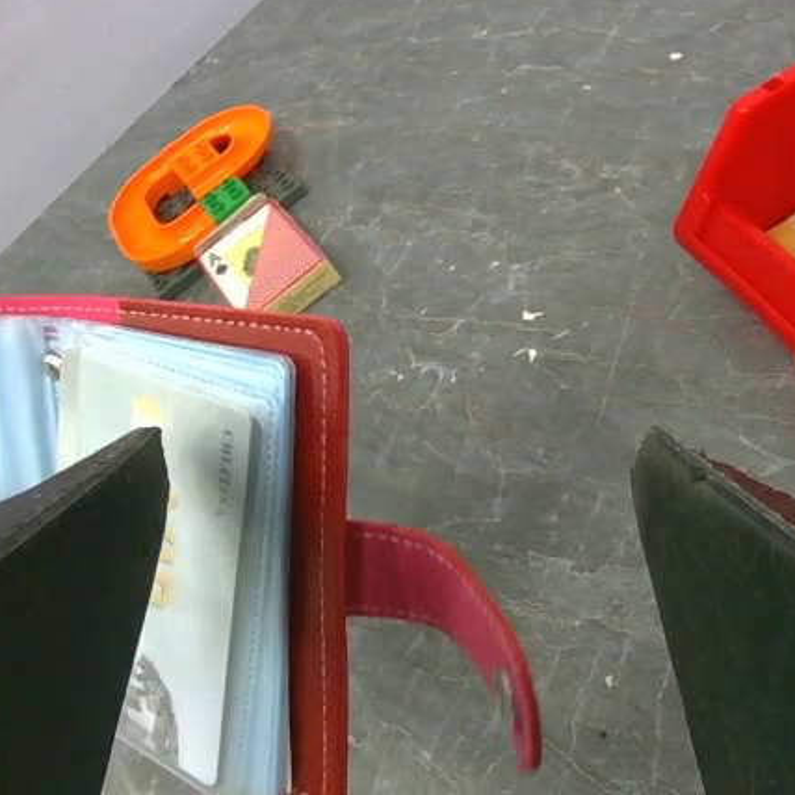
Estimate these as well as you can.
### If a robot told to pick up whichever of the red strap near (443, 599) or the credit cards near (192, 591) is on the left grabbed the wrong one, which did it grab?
the red strap

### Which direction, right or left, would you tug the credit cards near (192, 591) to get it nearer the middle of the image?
right

